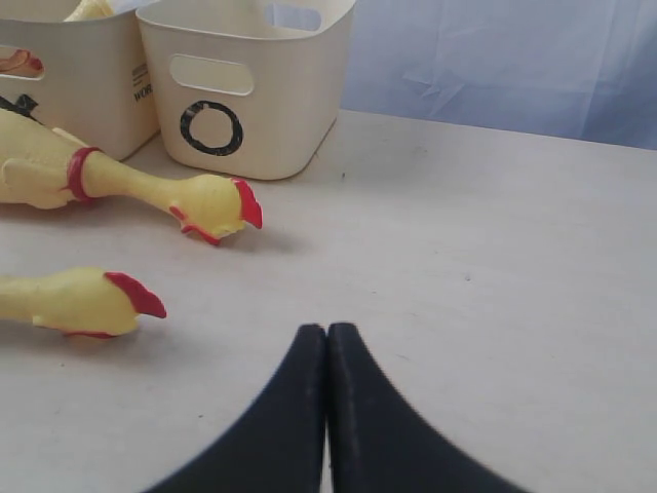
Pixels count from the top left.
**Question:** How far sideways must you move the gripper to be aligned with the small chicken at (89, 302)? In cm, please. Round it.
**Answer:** Something like 14 cm left.

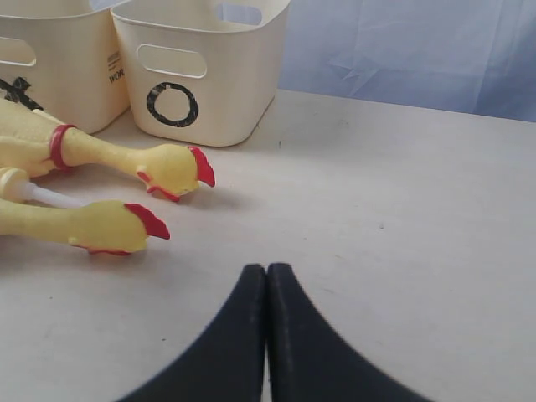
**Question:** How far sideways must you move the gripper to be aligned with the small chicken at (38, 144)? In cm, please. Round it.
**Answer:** Something like 22 cm left.

